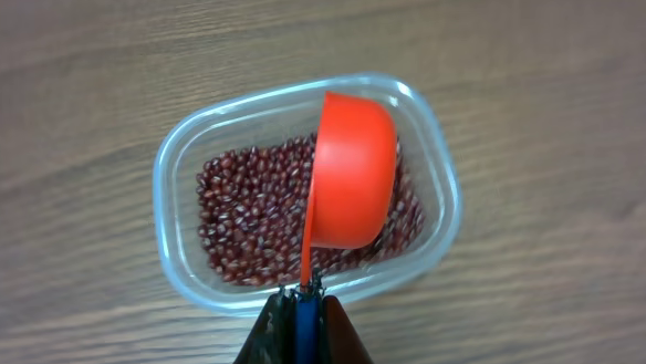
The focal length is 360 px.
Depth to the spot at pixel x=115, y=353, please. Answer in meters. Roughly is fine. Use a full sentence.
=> The camera sees the spot at pixel x=115, y=353 at a depth of 0.23 m.
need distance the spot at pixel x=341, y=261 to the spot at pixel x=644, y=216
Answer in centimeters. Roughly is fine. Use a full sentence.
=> The Euclidean distance from the spot at pixel x=341, y=261 to the spot at pixel x=644, y=216 measures 22 cm.
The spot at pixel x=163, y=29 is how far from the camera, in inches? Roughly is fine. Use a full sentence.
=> Seen from the camera, the spot at pixel x=163, y=29 lies at a depth of 12 in.
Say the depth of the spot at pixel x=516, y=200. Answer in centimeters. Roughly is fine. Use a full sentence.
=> Relative to the camera, the spot at pixel x=516, y=200 sits at a depth of 26 cm.
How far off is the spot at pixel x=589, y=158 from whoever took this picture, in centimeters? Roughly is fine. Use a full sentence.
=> The distance from the camera to the spot at pixel x=589, y=158 is 26 cm.
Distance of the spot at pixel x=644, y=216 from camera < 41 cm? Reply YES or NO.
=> YES.
